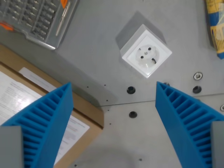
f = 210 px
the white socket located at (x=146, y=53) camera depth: 14.6 inches
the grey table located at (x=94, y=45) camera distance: 15.6 inches
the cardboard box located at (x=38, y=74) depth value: 15.6 inches
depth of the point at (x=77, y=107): 15.8 inches
